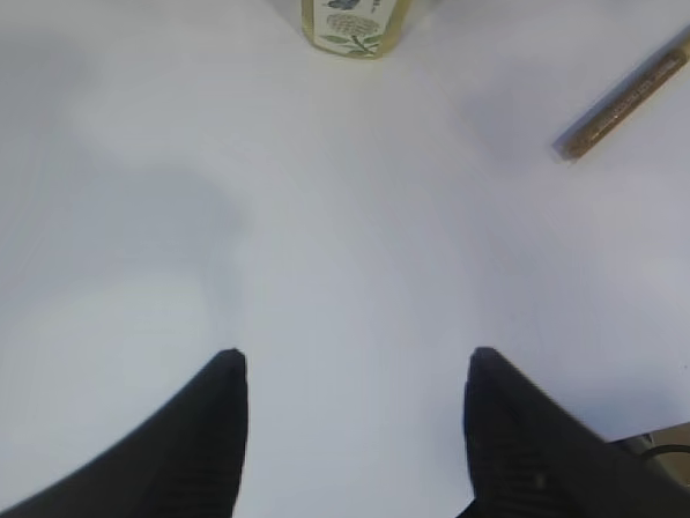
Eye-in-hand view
To set a block down between the bottle at (351,16) and the gold glue pen at (644,86) in the image, which side of the gold glue pen at (644,86) should it go on, left or right?
left
Sweeping across the picture rightward, which of the bottle at (351,16) or the gold glue pen at (644,86) gets touched last?
the gold glue pen
